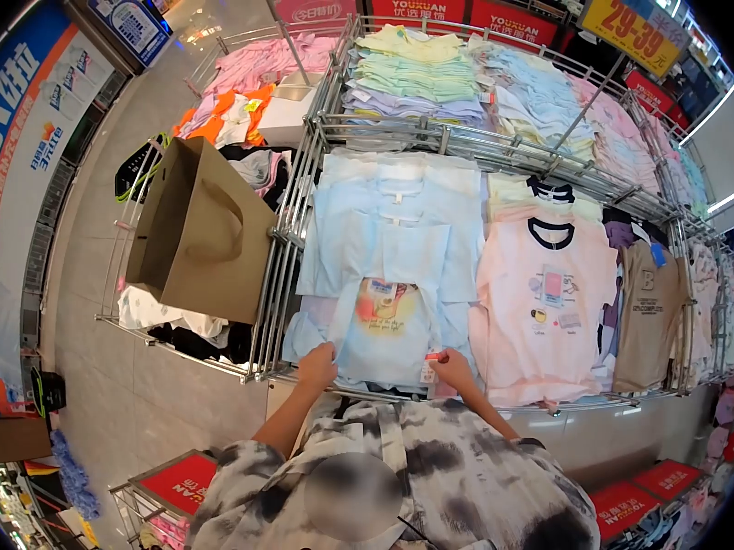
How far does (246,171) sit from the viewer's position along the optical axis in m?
0.822

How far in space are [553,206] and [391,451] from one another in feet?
2.721

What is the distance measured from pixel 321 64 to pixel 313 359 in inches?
44.19

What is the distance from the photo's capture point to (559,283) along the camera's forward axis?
69.1 cm

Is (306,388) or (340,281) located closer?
(306,388)

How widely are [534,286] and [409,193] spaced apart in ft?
1.479

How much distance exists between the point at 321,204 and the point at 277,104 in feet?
1.358

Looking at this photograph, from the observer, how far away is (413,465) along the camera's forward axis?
291 mm

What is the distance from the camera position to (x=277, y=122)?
0.789 m

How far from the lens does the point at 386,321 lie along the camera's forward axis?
0.711m

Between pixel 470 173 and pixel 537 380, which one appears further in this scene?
pixel 470 173

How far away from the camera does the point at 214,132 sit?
0.854 metres

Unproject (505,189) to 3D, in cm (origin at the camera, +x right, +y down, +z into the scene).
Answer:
(43.2, -26.5, 76.9)

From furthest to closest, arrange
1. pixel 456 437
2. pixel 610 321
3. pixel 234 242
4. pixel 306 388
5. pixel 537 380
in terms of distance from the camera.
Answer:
pixel 610 321 > pixel 537 380 > pixel 306 388 > pixel 234 242 > pixel 456 437

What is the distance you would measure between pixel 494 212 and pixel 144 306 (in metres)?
1.157

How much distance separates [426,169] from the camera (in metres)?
0.798

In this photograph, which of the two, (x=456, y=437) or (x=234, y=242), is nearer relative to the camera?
(x=456, y=437)

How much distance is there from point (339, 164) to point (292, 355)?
23.14 inches

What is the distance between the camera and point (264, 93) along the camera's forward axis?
2.991 feet

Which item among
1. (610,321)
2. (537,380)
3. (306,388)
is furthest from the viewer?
(610,321)

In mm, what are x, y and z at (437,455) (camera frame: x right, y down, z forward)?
(94, 233, 302)

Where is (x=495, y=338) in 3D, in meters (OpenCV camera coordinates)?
(0.336, 0.162, 0.666)

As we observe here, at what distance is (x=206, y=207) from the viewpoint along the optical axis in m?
0.389
